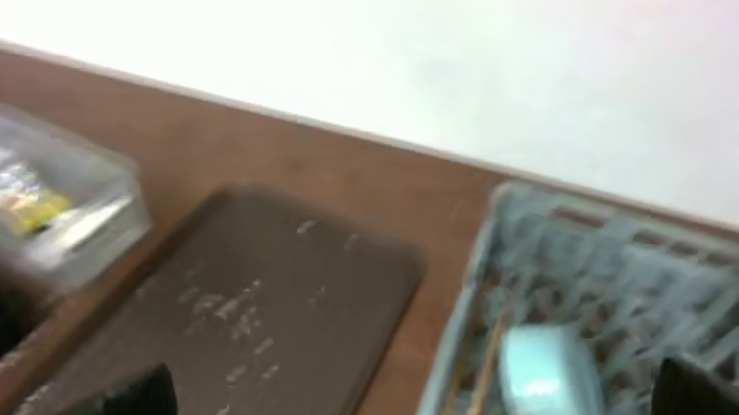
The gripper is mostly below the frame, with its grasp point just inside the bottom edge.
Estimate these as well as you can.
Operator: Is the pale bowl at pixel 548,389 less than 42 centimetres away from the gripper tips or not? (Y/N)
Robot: Y.
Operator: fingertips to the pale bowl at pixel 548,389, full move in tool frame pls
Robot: Right 10.8 centimetres; down 20.6 centimetres; forward 22.0 centimetres.
